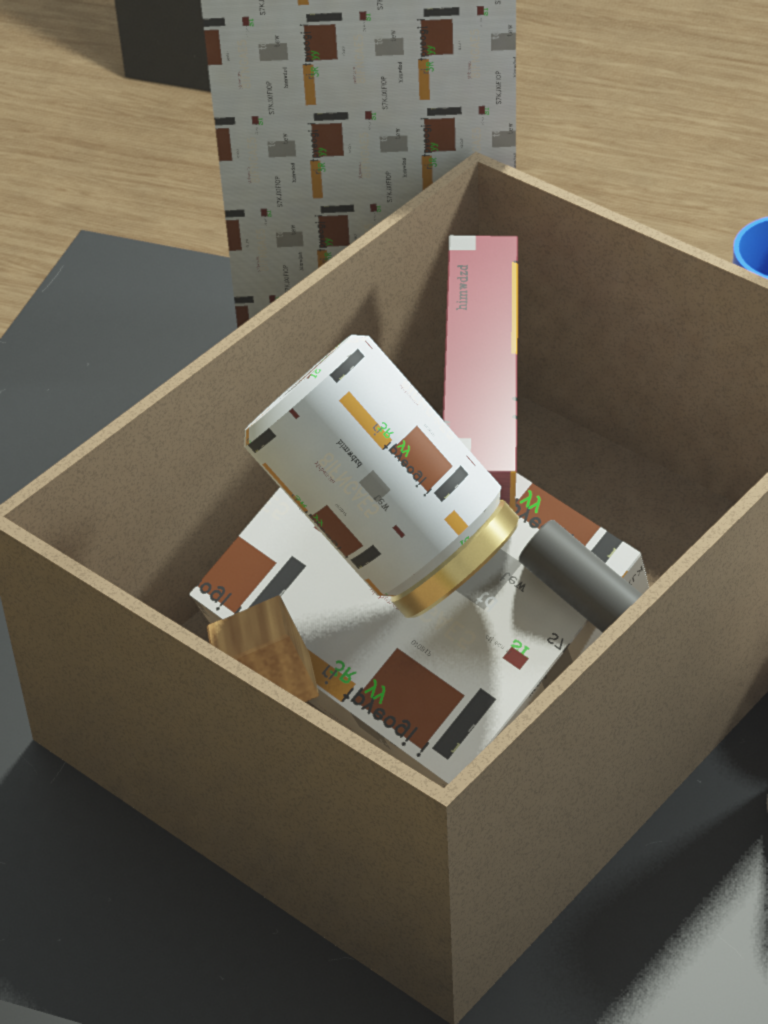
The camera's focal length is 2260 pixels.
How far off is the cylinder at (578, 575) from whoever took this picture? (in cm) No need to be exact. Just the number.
116
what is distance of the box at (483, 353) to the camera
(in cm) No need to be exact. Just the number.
123
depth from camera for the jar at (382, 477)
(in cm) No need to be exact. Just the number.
110
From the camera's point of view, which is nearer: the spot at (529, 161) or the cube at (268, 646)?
cube at (268, 646)
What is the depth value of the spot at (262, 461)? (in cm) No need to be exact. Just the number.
112
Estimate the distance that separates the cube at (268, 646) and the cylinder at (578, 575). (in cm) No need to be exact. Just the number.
16
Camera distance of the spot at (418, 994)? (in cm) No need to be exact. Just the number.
111
